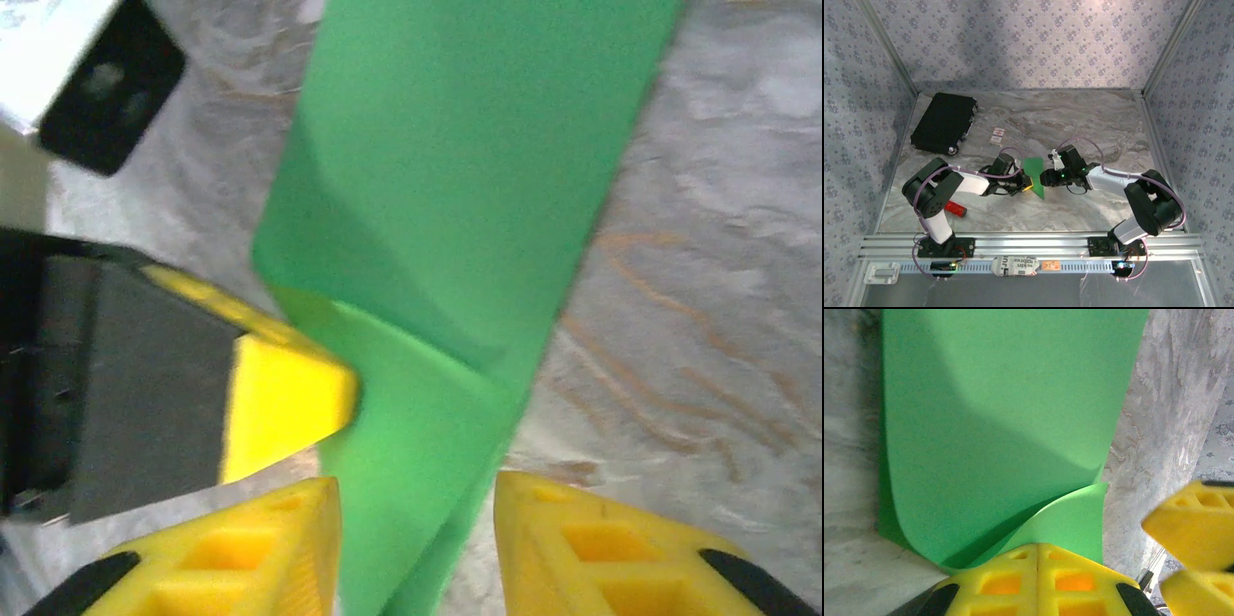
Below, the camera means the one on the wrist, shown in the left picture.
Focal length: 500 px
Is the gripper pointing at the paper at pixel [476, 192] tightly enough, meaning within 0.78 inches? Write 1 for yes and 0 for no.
0
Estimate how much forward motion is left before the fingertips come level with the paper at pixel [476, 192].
56 millimeters in the pointing direction.
